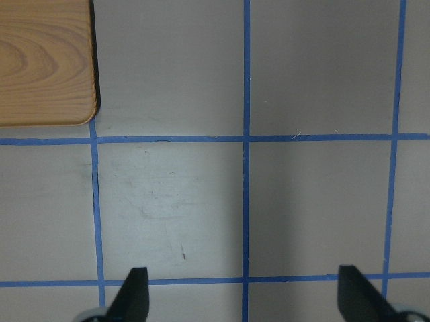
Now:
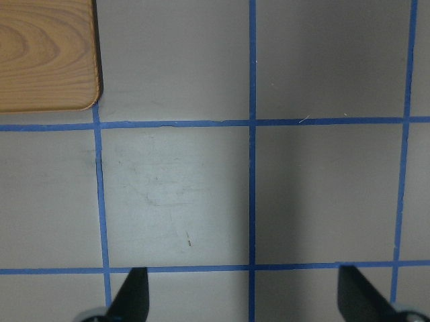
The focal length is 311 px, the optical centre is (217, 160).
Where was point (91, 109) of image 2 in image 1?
[88, 123]
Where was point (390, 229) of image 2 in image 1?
[379, 243]
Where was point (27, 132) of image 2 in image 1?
[24, 146]
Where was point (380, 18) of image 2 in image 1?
[369, 39]
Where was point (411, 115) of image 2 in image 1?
[399, 132]
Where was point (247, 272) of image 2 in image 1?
[240, 284]
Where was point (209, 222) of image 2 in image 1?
[204, 235]
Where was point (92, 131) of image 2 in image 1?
[89, 145]
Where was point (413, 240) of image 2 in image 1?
[402, 253]
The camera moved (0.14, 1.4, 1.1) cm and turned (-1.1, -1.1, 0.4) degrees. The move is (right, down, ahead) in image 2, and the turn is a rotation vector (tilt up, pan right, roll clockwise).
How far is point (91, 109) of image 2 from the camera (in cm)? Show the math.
Same point in image 1: (88, 123)
Lens distortion: small
With the camera's turn undone = (88, 123) rotated by (1.1, 1.1, -0.4) degrees = (94, 118)
Parallax in y = 118 - 109 = 9 px, too small to triangulate
Depth by eye ≈ 47.6 cm
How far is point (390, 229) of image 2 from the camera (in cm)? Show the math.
Same point in image 1: (379, 243)
Lens distortion: small
With the camera's turn undone = (379, 243) rotated by (1.1, 1.1, -0.4) degrees = (386, 236)
Parallax in y = 236 - 229 = 7 px, too small to triangulate
Depth by eye ≈ 51.0 cm
